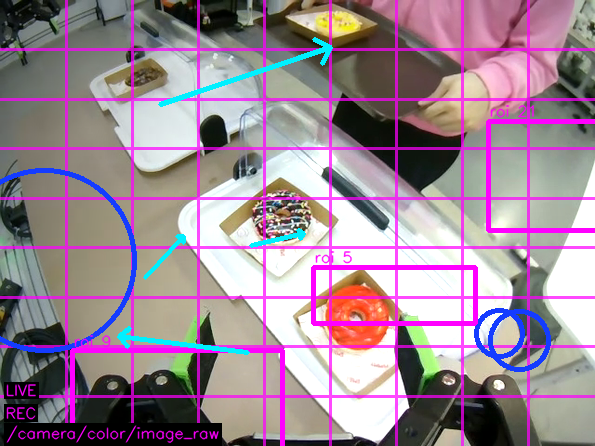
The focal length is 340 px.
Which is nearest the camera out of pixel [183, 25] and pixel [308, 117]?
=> Between pixel [183, 25] and pixel [308, 117], the one closer to the camera is pixel [308, 117].
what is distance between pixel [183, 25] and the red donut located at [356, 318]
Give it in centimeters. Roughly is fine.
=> The distance separating pixel [183, 25] and the red donut located at [356, 318] is roughly 65 centimetres.
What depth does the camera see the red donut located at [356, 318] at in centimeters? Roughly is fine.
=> Looking through the camera, the red donut located at [356, 318] is about 45 centimetres away.
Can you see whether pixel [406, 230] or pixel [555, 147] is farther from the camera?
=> Between pixel [555, 147] and pixel [406, 230], the one that lies farther from the camera is pixel [555, 147].
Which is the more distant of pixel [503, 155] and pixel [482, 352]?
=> For pixel [503, 155] versus pixel [482, 352], the deeper object is pixel [503, 155].
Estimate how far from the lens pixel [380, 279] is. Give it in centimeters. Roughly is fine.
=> From the viewpoint of this photo, pixel [380, 279] is 51 centimetres away.
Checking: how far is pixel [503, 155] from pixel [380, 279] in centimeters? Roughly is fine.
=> The distance from pixel [503, 155] to pixel [380, 279] is 225 centimetres.
